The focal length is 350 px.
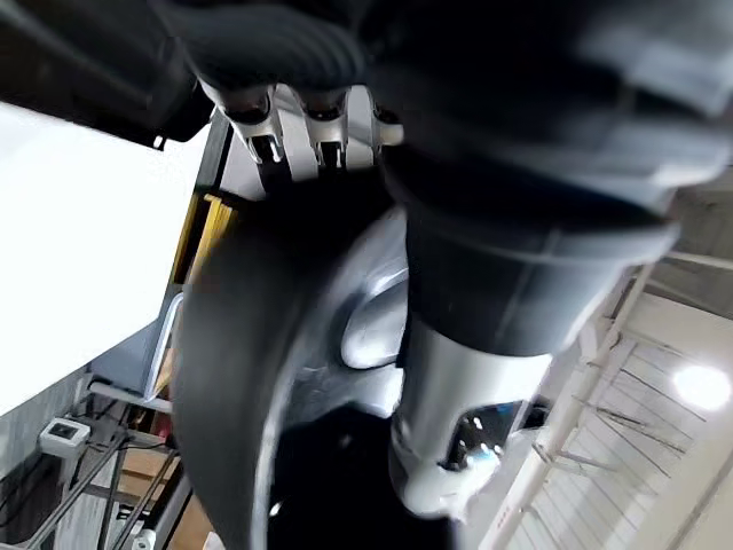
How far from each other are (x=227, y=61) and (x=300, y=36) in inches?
1.03

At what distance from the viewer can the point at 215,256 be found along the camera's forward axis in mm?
112

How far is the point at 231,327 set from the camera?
108 mm

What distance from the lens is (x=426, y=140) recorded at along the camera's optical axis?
0.065 m

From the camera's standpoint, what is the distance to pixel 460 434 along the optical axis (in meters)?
0.135

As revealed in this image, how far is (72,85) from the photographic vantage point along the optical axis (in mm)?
166

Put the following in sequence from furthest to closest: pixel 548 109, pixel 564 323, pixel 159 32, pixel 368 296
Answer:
pixel 159 32
pixel 368 296
pixel 564 323
pixel 548 109

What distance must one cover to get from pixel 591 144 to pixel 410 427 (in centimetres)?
11.1

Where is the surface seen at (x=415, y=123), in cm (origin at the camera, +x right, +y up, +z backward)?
(0.7, 3.0, -6.4)

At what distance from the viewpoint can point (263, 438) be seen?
0.107m

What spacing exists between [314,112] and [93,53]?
0.131 m

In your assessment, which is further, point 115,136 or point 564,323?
point 115,136

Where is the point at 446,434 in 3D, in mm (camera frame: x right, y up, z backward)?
(27, -59, -135)

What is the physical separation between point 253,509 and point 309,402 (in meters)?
0.044

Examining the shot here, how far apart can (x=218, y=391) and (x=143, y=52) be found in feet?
0.621

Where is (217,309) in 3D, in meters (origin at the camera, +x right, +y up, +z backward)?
(-0.051, -0.008, -0.109)

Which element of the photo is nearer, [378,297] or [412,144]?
[412,144]

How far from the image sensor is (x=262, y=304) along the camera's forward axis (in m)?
0.106

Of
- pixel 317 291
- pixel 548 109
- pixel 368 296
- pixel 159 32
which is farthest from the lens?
pixel 159 32

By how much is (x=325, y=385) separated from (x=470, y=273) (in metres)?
0.103

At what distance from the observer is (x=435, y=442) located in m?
0.133

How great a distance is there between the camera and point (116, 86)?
0.592ft
